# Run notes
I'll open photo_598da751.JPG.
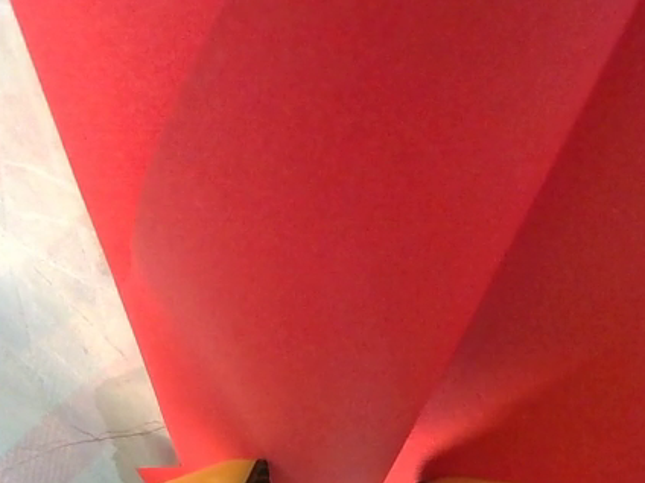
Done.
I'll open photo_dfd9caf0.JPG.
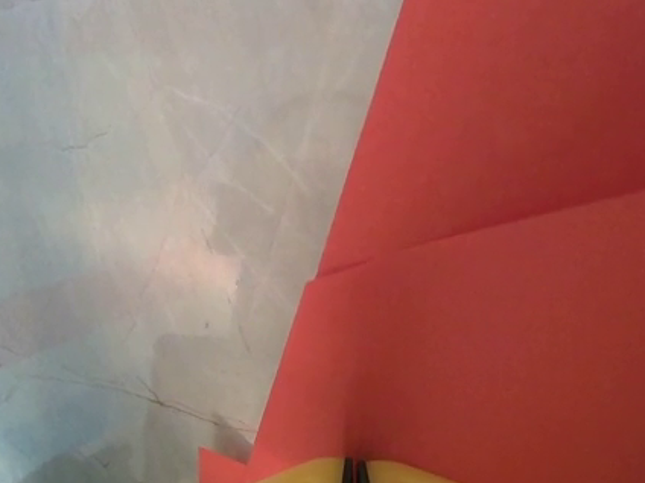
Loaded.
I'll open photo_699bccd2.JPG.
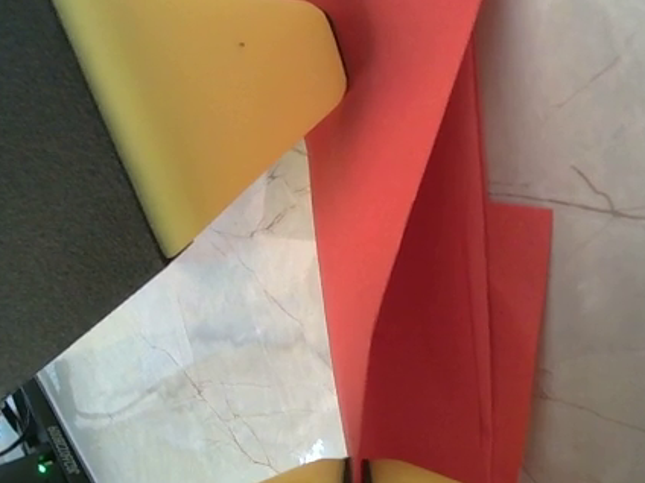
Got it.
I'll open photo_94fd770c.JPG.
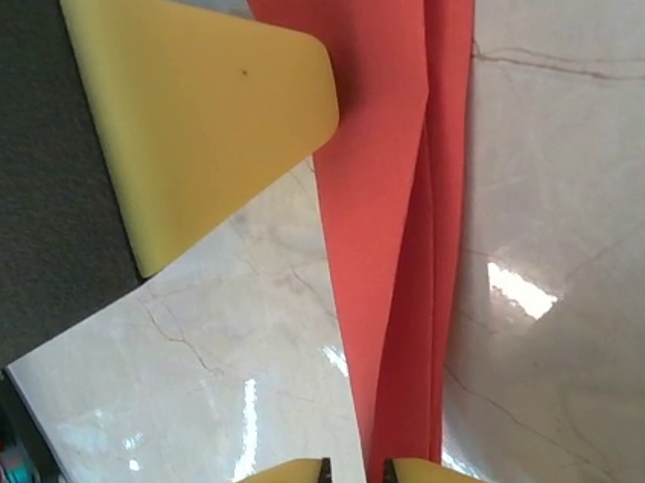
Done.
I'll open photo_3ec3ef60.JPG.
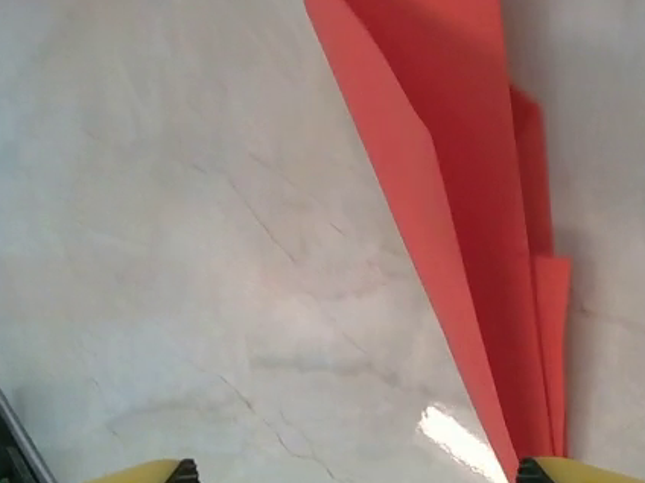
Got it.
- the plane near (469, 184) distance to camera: 7.2 in
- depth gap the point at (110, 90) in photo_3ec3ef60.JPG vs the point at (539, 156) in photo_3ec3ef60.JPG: 6.9 in
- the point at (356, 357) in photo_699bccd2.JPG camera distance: 4.3 in
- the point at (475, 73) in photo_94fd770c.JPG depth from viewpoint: 3.3 in
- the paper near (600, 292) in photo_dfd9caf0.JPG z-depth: 2.4 in
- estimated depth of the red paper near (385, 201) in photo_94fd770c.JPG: 3.7 in
